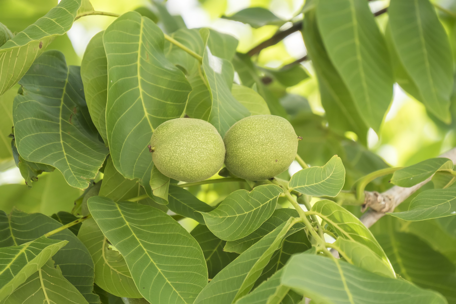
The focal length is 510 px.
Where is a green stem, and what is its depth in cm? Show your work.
Pixel: (166, 36)
Edge pixels: (78, 14), (202, 57)
Apparent size = sqrt((202 - 78)^2 + (57 - 14)^2) = 131 px
Physical size: about 9.6 cm
Distance from the camera = focal length * physical size / apparent size = 510 * 9.6 / 131 = 37.4 cm
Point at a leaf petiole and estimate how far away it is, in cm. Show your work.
Pixel: (370, 179)
Edge pixels: (356, 192), (403, 166)
Apparent size = sqrt((403 - 356)^2 + (192 - 166)^2) = 54 px
Physical size: about 4.2 cm
Distance from the camera = focal length * physical size / apparent size = 510 * 4.2 / 54 = 39.7 cm
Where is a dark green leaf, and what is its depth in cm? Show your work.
Pixel: (138, 92)
Edge pixels: (140, 14), (148, 193)
Apparent size = sqrt((148 - 140)^2 + (193 - 14)^2) = 179 px
Physical size: about 11.8 cm
Distance from the camera = focal length * physical size / apparent size = 510 * 11.8 / 179 = 33.6 cm
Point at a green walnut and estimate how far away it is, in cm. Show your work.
Pixel: (260, 147)
Edge pixels: (225, 158), (295, 135)
Apparent size = sqrt((295 - 225)^2 + (158 - 135)^2) = 74 px
Physical size: about 4.7 cm
Distance from the camera = focal length * physical size / apparent size = 510 * 4.7 / 74 = 32.4 cm
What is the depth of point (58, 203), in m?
0.485
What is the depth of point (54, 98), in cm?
34.8
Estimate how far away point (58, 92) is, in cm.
35.3
